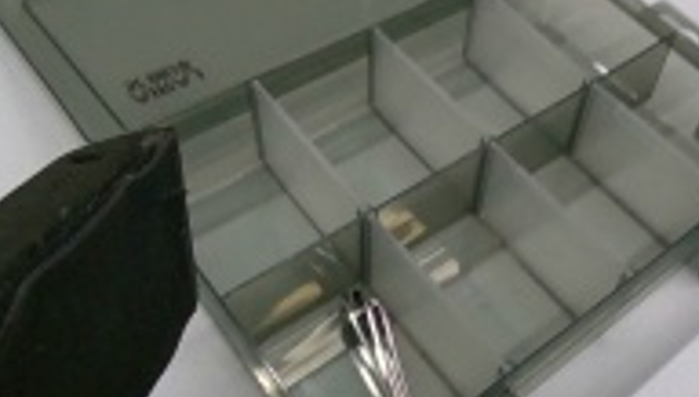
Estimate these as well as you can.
Find the distance between the spot at pixel (496,289) and the camera.
26.6 centimetres
What's the distance to the spot at pixel (20,271) from the camera position?
7.0 centimetres
If you measured from the camera, would the spot at pixel (671,151) or the spot at pixel (132,209) be closer?
the spot at pixel (132,209)
Which is nearer in depth, the spot at pixel (438,329) or the spot at pixel (38,387)?
the spot at pixel (38,387)
What's the distance to the spot at pixel (577,12) from the camera position?
31.9 centimetres
